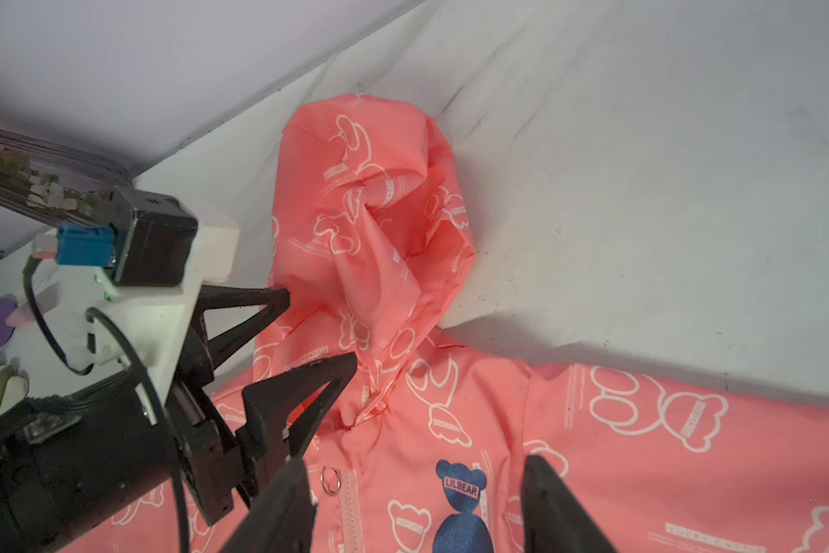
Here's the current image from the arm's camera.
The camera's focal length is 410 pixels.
Determine whether the dark blue bear logo @ <462, 523> is positioned to the right of the gripper in the frame. Reply YES or NO.
YES
Determine if the end effector, advanced 17 cm along its pointing direction, would still be short of the dark blue bear logo @ <462, 523>. Reply YES or NO.
NO
To line the tool tip up with the dark blue bear logo @ <462, 523>, do you move up or down in the image?
Down, toward the dark blue bear logo @ <462, 523>.
